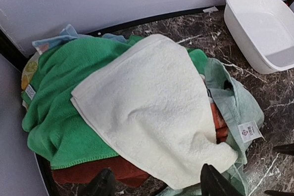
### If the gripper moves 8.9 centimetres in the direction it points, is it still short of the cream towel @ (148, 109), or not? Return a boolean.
True

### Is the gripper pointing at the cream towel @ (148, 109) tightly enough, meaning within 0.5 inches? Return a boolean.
False

